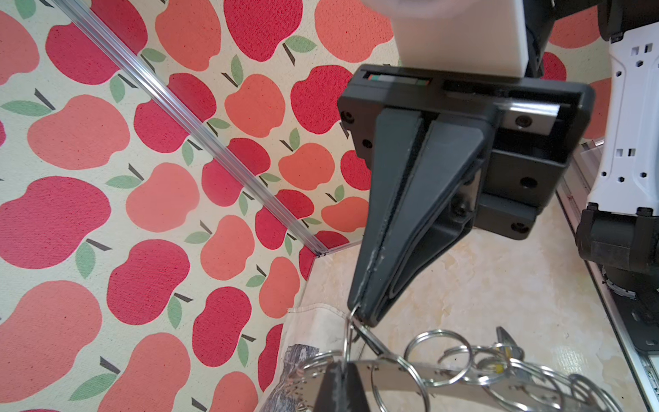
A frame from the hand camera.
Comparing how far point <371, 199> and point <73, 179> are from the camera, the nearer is point <371, 199>.
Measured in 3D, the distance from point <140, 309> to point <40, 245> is 20.6 cm.
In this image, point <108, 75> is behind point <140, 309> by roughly 10.2 cm.
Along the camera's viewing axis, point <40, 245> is 55.5 cm out.
